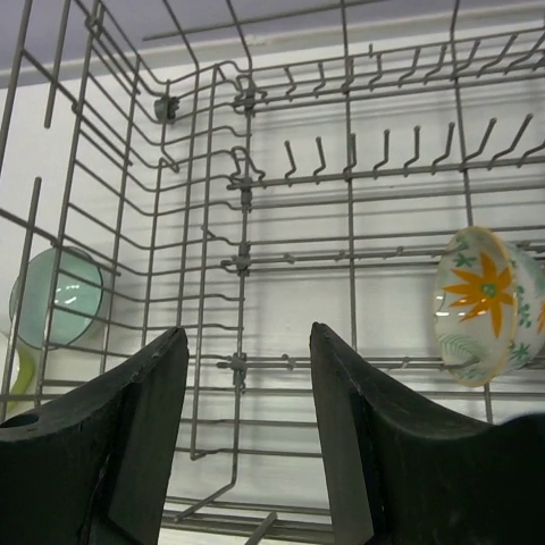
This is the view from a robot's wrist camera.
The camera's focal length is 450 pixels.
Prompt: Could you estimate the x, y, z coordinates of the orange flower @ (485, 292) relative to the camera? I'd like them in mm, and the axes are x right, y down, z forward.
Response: [188, 14, 380]

